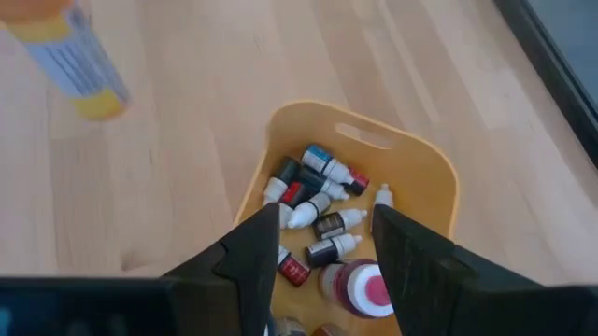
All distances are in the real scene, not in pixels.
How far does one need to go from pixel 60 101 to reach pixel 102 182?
0.096 m

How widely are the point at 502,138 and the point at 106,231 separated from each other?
40.3 cm

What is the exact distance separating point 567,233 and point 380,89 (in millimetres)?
237

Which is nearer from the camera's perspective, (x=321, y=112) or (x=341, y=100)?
(x=321, y=112)

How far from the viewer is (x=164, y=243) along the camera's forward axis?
25.3 cm

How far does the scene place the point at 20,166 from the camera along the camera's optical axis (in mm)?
260

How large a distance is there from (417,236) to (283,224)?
18.7 centimetres

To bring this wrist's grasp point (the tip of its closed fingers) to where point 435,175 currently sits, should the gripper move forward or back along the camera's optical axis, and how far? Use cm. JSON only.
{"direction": "forward", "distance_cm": 12.0}

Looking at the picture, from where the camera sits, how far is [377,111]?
32.2cm

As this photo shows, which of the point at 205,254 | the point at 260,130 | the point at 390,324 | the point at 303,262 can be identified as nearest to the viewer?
the point at 205,254

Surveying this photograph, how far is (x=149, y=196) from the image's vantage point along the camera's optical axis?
264 mm

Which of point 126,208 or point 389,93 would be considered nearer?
point 126,208

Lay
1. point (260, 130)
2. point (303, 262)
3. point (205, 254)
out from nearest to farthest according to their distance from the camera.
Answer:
point (205, 254) → point (303, 262) → point (260, 130)

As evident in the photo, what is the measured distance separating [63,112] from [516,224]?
1.476ft

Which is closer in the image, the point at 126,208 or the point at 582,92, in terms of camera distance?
the point at 126,208

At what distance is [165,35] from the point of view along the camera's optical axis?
319mm

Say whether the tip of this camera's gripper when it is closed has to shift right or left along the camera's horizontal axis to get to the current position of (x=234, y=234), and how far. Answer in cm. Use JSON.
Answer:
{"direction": "left", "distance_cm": 2.7}

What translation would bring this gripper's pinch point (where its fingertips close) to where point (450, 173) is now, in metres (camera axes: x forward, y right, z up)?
(0.109, 0.100, 0.014)

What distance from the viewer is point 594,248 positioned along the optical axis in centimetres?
29.7

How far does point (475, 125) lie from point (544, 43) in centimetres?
13.9

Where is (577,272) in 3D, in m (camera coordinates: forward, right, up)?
(0.286, 0.267, -0.100)

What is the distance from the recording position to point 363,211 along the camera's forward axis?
10.86 inches

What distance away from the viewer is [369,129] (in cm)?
23.4

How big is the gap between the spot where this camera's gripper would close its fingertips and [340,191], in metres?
0.164

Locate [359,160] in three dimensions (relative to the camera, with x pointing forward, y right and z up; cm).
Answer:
(27.5, 5.5, 0.7)

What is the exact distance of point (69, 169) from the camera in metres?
0.264

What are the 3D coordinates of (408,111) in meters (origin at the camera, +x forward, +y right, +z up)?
(0.327, 0.120, 0.061)
